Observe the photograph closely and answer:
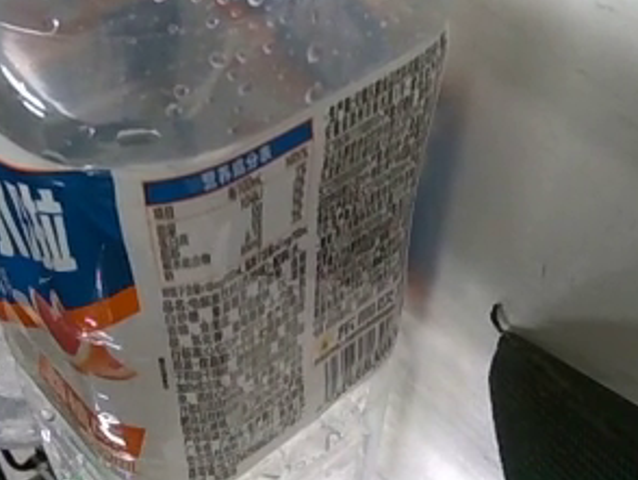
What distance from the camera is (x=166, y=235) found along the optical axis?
96mm

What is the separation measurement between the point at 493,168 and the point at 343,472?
7.8 cm

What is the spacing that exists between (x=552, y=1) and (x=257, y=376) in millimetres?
65

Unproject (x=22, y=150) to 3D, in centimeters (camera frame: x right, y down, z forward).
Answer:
(-3.3, -1.0, 9.3)

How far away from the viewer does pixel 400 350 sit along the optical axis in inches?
6.88

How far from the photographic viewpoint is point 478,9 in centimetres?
11.5

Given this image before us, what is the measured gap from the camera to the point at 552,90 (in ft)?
0.369

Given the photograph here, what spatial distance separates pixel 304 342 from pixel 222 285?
27mm

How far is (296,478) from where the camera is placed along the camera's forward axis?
0.521ft

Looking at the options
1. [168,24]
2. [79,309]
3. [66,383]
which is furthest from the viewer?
[66,383]

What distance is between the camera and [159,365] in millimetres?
114

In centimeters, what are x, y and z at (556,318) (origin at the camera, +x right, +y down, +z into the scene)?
(3.7, 1.2, 13.4)

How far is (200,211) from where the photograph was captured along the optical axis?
95 mm

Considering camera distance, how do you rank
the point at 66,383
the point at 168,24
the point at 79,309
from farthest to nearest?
the point at 66,383 → the point at 79,309 → the point at 168,24

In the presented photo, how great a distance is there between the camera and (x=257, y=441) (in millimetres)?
137

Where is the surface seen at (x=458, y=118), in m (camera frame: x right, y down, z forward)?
(0.021, -0.018, 0.129)

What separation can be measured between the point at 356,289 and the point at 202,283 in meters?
0.034

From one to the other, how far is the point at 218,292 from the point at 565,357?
6.2cm

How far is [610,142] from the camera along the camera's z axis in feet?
0.360

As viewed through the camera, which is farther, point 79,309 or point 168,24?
point 79,309

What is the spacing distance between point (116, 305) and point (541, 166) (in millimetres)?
61
